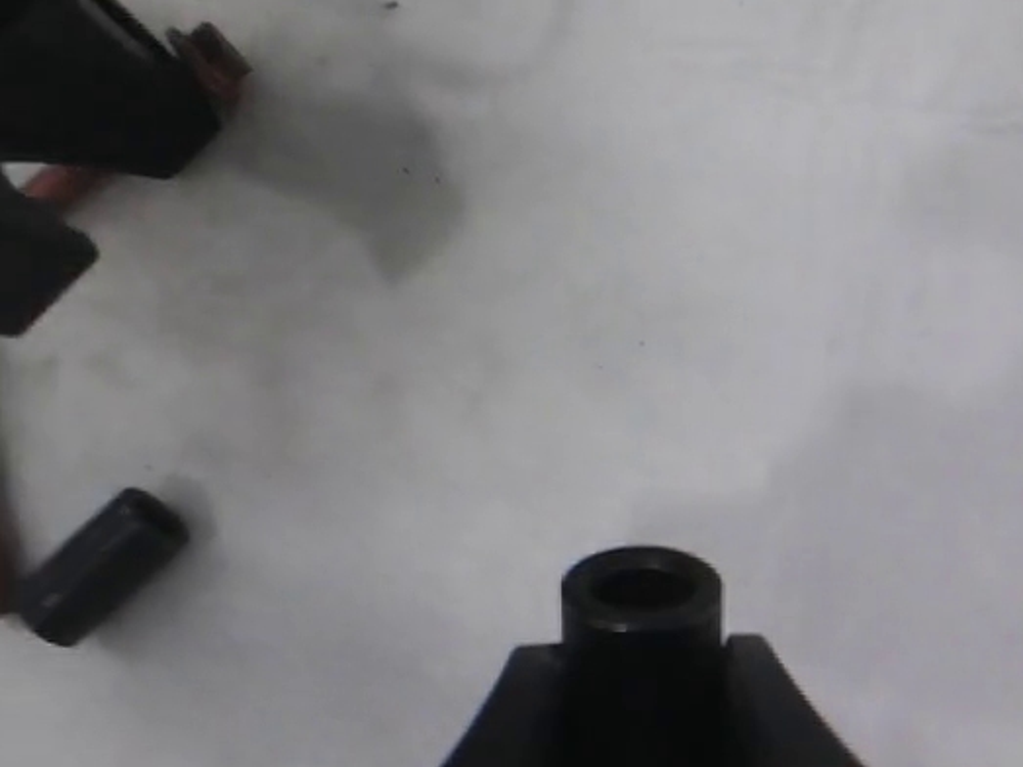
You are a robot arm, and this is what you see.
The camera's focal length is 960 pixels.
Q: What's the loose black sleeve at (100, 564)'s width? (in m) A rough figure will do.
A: Somewhere near 0.02 metres.
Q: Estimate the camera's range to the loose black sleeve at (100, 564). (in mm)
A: It's about 211 millimetres away.
